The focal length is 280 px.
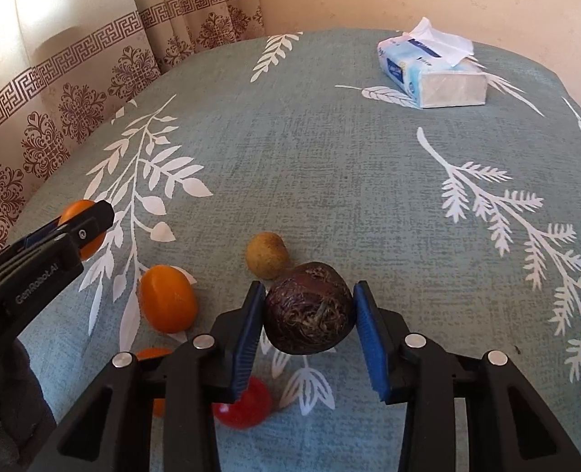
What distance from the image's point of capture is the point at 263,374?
0.438 ft

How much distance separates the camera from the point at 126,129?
33.3 centimetres

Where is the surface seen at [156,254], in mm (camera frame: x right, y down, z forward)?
(-102, 15, 196)

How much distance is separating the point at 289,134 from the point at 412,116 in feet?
0.405

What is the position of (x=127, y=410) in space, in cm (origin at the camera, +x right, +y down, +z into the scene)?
(-4.1, 4.4, 5.1)

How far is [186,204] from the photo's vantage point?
0.223 meters

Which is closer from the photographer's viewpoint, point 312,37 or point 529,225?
point 529,225

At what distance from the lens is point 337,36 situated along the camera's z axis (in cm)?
37.3

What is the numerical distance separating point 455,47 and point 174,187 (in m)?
0.325

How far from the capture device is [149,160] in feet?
0.911

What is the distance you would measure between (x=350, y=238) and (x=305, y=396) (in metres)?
0.099

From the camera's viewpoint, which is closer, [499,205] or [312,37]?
[499,205]

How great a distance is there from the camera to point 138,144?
30.3cm

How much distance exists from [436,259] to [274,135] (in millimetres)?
184

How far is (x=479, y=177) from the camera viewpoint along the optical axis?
0.180 m

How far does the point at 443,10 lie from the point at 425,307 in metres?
1.074

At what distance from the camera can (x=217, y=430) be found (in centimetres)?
11.5

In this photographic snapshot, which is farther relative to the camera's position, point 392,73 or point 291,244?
point 392,73

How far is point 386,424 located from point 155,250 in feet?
0.632

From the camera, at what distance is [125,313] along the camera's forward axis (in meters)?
0.168

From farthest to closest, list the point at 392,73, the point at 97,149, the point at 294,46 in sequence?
the point at 294,46 > the point at 97,149 > the point at 392,73

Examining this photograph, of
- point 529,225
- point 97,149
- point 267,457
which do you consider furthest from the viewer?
point 97,149

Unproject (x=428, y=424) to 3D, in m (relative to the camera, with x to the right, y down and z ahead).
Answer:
(0.029, 0.042, 0.046)
